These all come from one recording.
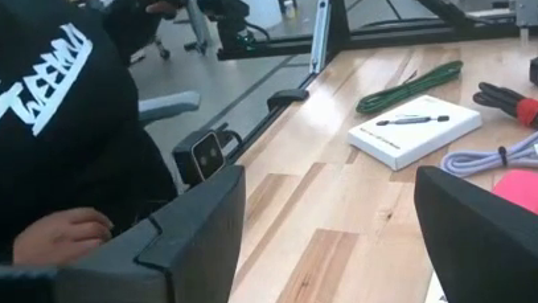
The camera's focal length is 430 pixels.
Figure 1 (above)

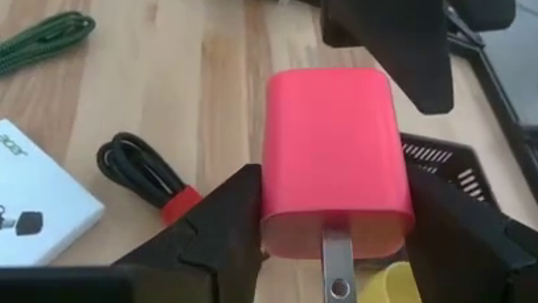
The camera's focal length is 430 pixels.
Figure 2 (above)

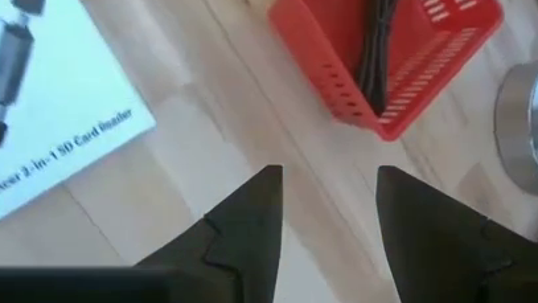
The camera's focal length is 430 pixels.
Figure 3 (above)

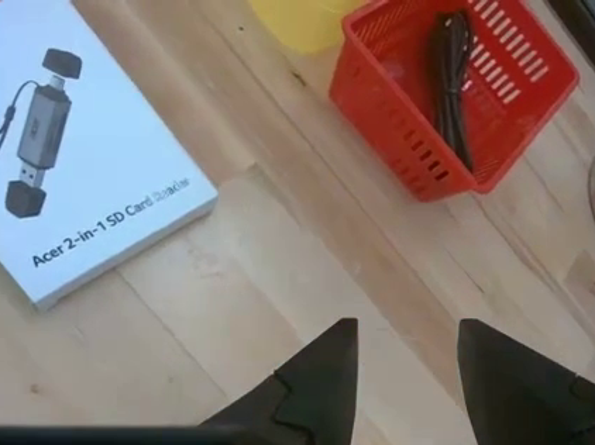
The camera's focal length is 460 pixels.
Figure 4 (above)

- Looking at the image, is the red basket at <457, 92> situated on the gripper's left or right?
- The red basket at <457, 92>? right.
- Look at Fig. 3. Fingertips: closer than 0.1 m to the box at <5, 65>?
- No
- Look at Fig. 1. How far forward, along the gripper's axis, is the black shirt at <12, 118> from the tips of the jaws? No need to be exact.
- 0.30 m more.
